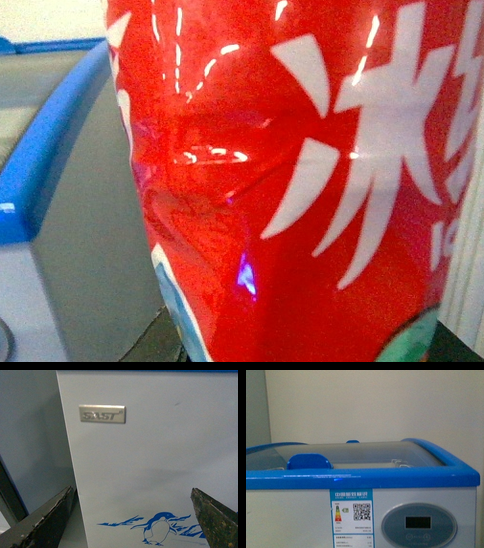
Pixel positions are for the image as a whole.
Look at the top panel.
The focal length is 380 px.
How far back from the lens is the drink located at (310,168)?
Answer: 2.2 in.
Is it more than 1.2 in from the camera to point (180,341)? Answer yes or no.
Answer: Yes.
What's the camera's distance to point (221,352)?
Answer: 2.4 in.
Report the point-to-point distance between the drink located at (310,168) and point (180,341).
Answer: 1.6 in.
